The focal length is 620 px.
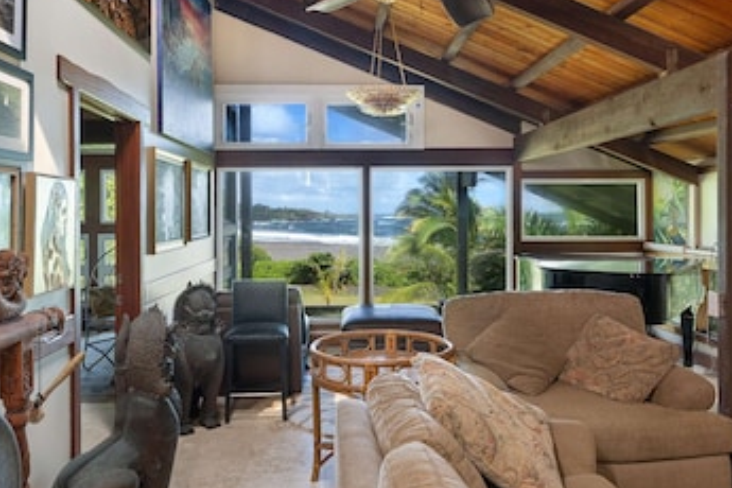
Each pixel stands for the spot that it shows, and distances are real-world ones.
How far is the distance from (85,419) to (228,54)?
4.10m

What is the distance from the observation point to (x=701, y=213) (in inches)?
252

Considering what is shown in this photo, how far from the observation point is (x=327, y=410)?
184 inches

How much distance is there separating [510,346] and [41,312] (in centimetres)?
244

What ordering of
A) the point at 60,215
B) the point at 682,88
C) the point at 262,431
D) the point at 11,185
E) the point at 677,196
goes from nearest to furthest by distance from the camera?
the point at 11,185
the point at 60,215
the point at 682,88
the point at 262,431
the point at 677,196

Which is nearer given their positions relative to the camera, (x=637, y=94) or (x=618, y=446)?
(x=618, y=446)

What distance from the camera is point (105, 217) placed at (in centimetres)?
631

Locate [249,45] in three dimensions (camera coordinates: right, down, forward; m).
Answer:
(-1.32, -2.26, 6.79)

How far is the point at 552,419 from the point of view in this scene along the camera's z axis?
2732mm

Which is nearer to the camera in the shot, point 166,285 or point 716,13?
point 716,13

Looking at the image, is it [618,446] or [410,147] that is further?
[410,147]

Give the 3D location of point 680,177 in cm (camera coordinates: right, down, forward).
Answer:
(331, -72, 641)

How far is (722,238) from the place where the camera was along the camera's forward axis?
3247 mm

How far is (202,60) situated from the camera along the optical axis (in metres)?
6.07

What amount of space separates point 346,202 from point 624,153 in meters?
3.10

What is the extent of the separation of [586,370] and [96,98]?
3.04 metres

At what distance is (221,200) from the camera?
6.89 meters

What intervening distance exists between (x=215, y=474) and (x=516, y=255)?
448 cm

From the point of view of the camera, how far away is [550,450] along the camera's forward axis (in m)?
2.24

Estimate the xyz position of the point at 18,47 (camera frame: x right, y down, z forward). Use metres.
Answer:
(-1.40, -0.79, 2.42)

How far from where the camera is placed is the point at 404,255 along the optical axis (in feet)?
23.6

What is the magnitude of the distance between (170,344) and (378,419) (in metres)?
1.79

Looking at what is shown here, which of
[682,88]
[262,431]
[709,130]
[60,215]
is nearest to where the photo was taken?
[60,215]
